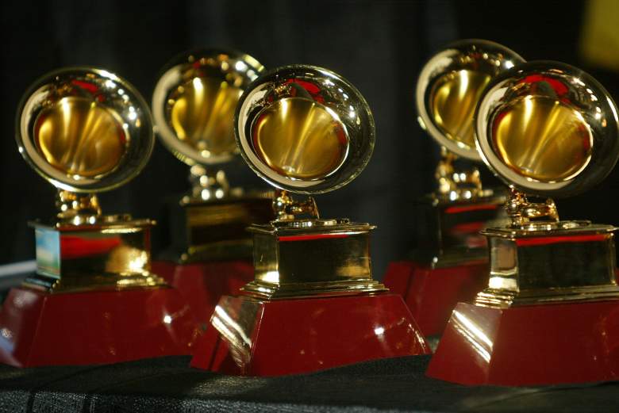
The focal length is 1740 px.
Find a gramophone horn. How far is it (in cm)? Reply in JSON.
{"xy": [305, 128], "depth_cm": 134.1}
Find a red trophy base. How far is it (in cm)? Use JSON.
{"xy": [305, 334], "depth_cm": 133.0}
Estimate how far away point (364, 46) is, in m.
1.840
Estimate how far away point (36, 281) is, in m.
1.495
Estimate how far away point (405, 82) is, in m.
1.816
